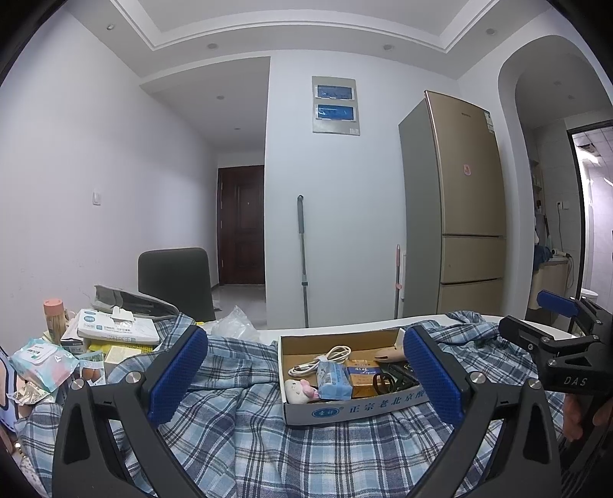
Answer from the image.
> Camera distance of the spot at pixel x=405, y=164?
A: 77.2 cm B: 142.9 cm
B
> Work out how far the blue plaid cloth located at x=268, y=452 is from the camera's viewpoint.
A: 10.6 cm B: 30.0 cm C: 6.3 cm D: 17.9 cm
D
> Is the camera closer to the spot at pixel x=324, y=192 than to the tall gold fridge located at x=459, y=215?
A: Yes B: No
B
